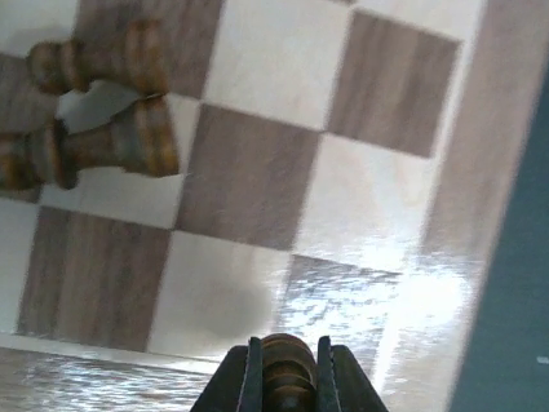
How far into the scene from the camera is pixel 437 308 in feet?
0.448

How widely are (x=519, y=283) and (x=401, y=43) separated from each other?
94 mm

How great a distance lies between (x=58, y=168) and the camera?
3.95 inches

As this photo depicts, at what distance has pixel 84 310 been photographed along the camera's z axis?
11.9 cm

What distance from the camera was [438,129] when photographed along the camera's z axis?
0.128m

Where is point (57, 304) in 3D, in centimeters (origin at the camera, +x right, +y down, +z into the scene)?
(-5.0, 2.3, 11.8)

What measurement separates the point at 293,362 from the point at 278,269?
31 mm

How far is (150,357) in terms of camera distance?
12.4 cm

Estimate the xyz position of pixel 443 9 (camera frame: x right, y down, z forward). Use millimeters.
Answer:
(42, -49, 124)

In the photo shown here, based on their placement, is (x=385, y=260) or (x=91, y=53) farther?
(x=385, y=260)

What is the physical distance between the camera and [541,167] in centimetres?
16.1

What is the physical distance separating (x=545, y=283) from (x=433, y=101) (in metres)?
0.085

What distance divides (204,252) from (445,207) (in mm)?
63

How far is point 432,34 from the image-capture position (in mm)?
124

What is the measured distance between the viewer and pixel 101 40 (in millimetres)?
111

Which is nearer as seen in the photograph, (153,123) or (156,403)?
(153,123)

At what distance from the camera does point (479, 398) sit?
0.171 m

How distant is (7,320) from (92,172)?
0.128ft

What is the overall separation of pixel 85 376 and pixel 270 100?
79 millimetres

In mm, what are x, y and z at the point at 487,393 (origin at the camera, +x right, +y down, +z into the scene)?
(73, 64, 171)

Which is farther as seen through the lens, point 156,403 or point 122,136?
point 156,403
